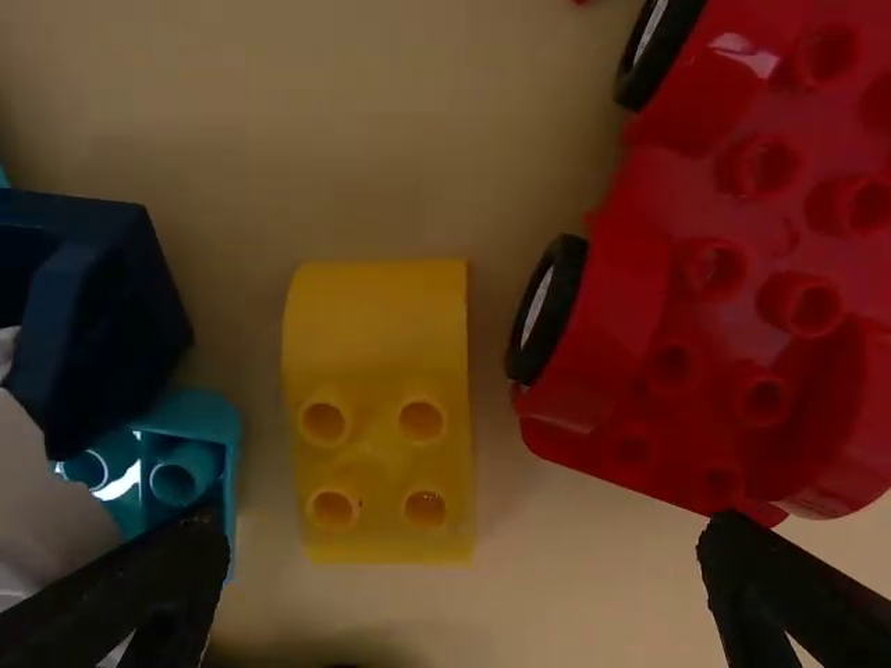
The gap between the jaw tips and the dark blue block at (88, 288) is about 7.0 cm.
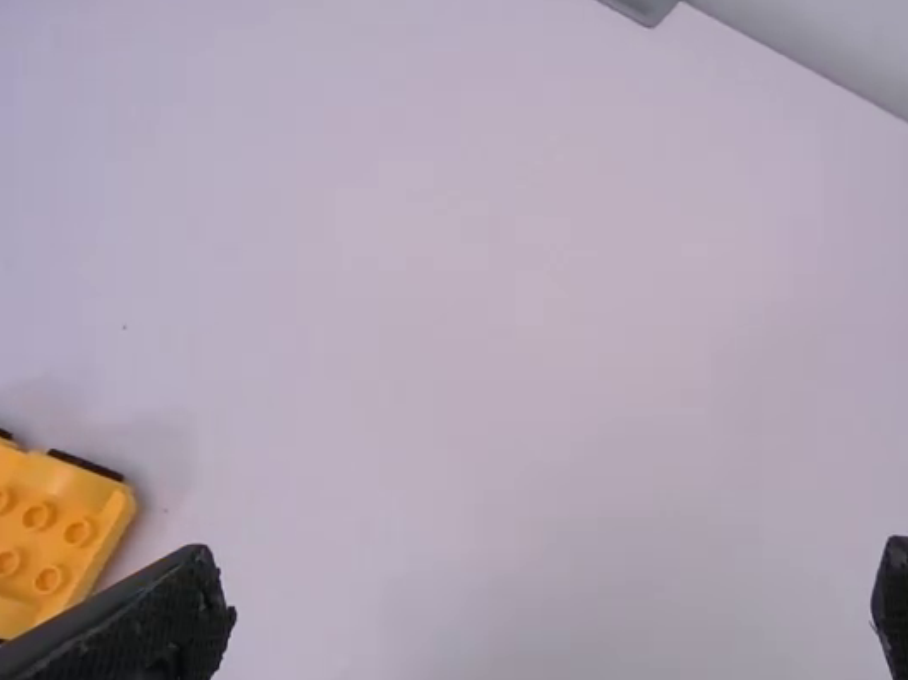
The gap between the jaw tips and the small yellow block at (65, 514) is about 21.7 cm.
